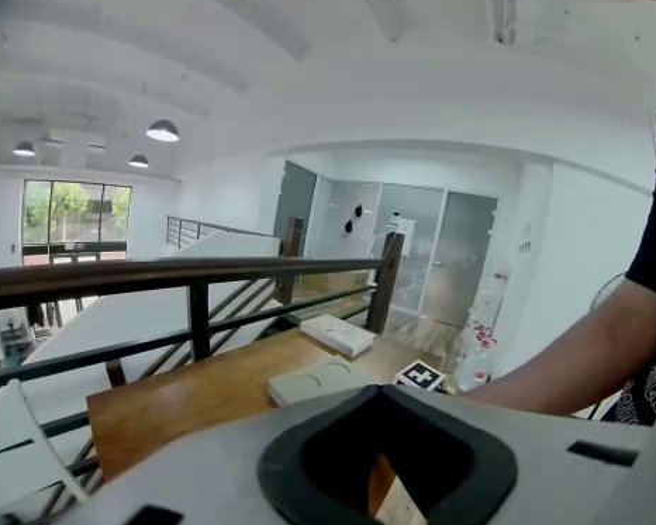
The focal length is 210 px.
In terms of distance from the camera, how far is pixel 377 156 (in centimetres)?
424.5

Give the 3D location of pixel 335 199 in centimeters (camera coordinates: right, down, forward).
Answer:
(15.2, -147.5, 494.2)

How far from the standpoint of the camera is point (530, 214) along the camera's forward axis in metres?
1.703

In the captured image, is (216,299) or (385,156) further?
(385,156)

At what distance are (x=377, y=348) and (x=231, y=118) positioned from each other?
16.594 ft

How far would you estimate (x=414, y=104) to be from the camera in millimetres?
1816

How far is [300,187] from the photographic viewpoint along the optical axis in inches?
171.80

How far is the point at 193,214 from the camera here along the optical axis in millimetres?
5259

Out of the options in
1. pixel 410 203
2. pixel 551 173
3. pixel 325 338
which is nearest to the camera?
pixel 325 338

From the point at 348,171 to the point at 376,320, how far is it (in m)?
3.750

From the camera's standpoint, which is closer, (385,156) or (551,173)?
(551,173)

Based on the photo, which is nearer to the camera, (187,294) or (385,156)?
(187,294)

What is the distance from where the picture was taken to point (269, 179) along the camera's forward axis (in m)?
3.733

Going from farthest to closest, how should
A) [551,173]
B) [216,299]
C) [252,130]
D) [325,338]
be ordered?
1. [252,130]
2. [216,299]
3. [551,173]
4. [325,338]

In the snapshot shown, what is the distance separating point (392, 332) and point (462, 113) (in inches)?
111.52

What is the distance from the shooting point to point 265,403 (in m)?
0.478

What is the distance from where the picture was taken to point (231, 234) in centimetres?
238.1

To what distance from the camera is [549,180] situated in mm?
1192

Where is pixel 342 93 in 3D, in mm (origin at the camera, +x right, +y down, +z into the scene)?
(91, -2118, 2349)

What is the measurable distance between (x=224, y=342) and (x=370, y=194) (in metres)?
3.774

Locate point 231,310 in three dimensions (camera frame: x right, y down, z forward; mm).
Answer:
(-1135, 535, 2435)

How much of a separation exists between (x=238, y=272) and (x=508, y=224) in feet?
13.045

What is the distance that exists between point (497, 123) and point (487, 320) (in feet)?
7.826
